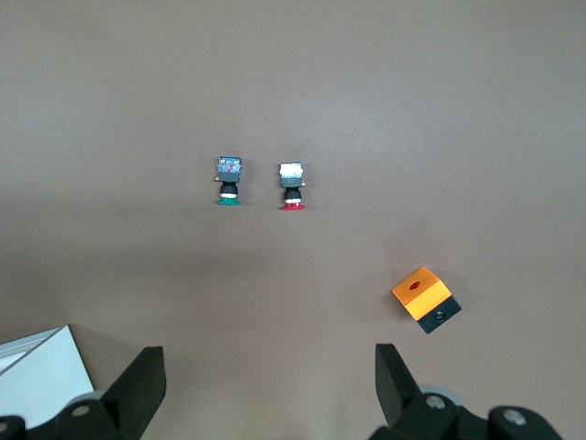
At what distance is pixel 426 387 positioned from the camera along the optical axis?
26.48 inches

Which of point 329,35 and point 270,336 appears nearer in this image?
point 329,35

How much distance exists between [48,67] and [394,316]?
2.362 feet

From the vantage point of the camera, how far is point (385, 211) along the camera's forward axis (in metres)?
0.62

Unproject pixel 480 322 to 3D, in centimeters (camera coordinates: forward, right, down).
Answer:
(65.8, 34.8, 19.0)

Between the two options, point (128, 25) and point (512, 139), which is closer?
point (128, 25)

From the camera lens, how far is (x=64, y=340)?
624 mm

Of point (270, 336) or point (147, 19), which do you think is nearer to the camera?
point (147, 19)

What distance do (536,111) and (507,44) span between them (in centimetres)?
12.1

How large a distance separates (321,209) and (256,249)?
133 mm

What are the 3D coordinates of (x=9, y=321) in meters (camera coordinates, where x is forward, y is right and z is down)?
(0.646, -0.513, 0.184)

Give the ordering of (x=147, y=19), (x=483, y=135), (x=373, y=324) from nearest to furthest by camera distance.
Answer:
(x=147, y=19), (x=483, y=135), (x=373, y=324)

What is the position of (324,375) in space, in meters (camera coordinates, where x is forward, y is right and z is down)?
(0.673, 0.060, 0.293)

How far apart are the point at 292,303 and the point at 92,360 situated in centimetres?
38.8

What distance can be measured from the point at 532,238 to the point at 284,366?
505 millimetres

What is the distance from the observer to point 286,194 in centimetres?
58.9

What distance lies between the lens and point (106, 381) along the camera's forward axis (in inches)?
26.31

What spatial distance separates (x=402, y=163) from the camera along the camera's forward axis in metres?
0.61

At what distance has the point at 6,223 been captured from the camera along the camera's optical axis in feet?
2.02

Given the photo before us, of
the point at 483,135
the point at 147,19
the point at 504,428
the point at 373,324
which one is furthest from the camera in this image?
the point at 373,324

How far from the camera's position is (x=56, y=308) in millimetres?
643

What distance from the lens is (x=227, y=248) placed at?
62.8 cm

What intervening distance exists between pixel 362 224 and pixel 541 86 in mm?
371
